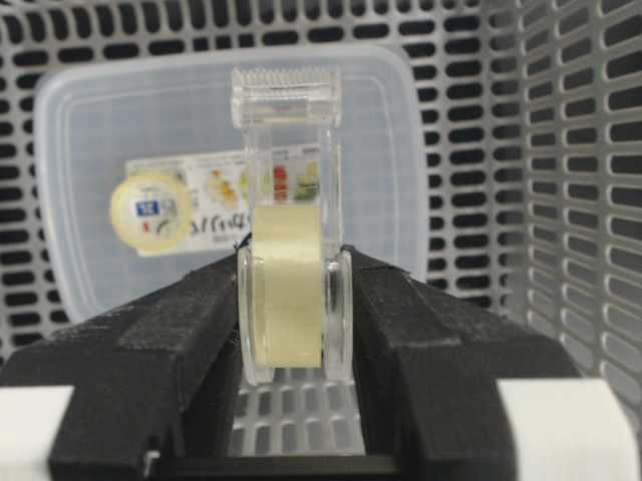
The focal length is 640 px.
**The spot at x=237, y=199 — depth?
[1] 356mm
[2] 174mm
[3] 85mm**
1

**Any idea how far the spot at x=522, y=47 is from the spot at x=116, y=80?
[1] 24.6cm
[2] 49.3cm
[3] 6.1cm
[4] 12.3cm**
1

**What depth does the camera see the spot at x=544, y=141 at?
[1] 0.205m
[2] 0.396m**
2

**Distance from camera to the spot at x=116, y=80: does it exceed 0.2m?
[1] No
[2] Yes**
2

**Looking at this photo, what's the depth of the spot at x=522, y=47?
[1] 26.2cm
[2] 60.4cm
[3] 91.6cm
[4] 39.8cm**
4

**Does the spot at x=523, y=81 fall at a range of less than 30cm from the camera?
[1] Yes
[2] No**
2

